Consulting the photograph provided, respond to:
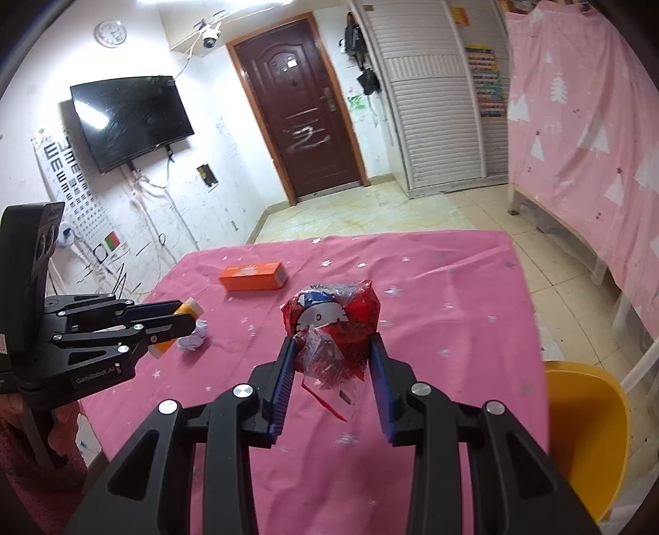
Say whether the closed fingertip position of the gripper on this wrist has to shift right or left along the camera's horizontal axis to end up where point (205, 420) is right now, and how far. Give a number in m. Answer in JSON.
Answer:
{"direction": "left", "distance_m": 0.043}

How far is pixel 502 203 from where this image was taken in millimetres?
1638

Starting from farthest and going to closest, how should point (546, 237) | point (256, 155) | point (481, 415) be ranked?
point (256, 155) → point (546, 237) → point (481, 415)

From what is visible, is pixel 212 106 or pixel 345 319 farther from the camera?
pixel 212 106

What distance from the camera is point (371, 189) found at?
8.140 feet

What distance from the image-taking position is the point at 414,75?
4.514 ft

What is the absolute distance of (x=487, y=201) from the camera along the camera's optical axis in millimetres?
1718

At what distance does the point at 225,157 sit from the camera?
2000 millimetres

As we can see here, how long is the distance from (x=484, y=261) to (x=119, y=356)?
307mm

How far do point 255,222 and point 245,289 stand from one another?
2.326m

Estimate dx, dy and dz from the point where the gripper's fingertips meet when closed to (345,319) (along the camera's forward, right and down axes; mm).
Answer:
(-15, 6, -19)

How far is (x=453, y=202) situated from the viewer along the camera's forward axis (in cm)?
184.6

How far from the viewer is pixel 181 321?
0.163m

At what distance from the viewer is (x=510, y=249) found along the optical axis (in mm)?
225

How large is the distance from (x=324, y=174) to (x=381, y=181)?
621 millimetres

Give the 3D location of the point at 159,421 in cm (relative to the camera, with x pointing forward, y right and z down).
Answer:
(5.7, -5.4, 4.4)

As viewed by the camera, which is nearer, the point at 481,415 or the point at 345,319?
the point at 481,415

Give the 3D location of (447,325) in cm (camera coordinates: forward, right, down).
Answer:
(18.8, 9.5, 3.7)

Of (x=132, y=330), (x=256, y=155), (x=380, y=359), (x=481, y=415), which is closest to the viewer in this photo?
(x=481, y=415)

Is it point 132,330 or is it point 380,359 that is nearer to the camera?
point 380,359

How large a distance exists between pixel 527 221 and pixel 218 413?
2011 mm

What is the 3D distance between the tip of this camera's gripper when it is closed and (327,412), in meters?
0.066

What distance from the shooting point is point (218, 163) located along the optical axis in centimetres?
188.3

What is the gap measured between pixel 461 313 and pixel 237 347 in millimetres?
215

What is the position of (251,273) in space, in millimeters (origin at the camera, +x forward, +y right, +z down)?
(292, -94, -9)

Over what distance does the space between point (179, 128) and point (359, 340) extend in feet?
6.114

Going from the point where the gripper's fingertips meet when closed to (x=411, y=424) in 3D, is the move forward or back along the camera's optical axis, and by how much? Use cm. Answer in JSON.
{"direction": "back", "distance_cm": 6.2}
